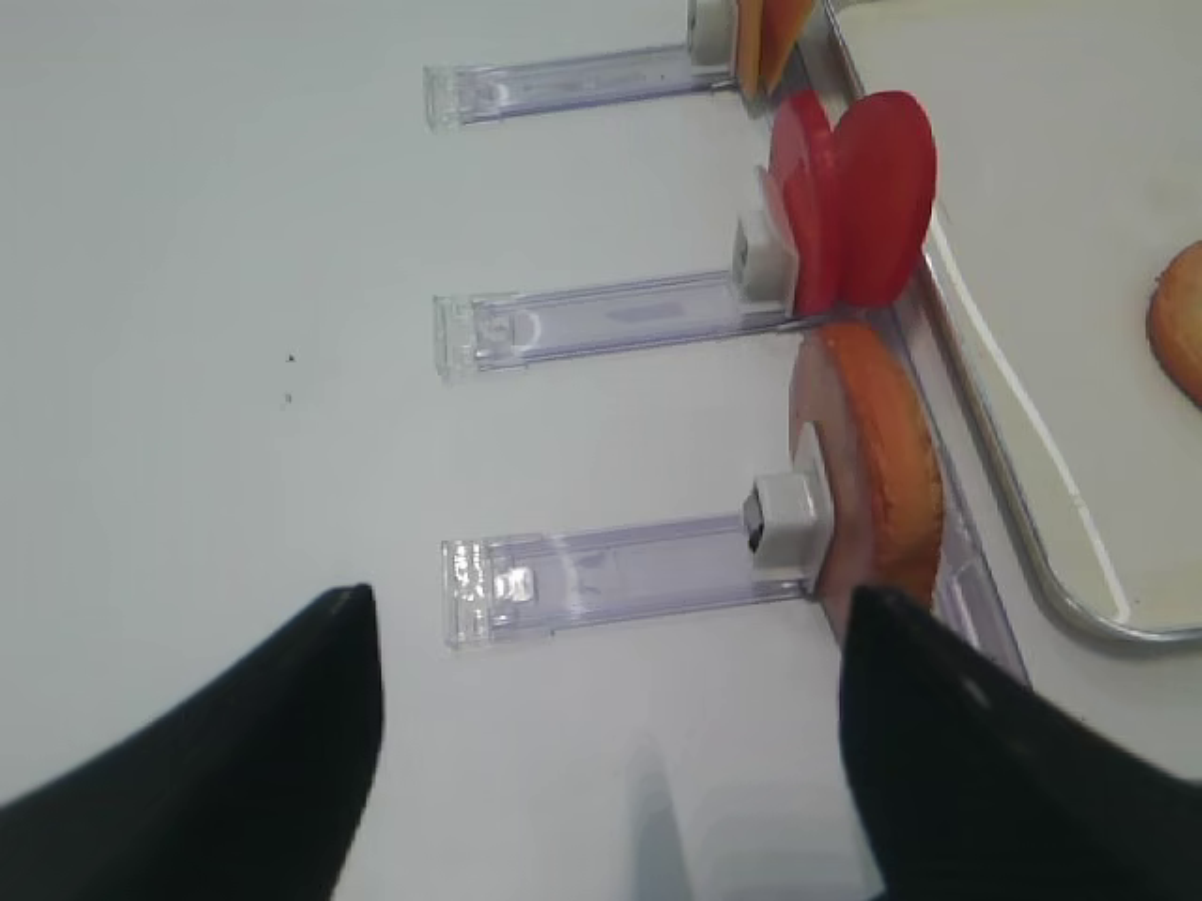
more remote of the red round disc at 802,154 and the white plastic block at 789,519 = The red round disc.
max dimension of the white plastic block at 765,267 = 0.055 meters.
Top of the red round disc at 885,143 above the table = 0.082 meters.
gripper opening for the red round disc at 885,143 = 0.031 meters.
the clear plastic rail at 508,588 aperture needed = 0.033 meters.
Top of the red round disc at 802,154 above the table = 0.075 meters.
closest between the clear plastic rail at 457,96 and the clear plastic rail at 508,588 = The clear plastic rail at 508,588.
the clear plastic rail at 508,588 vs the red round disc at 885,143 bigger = The clear plastic rail.
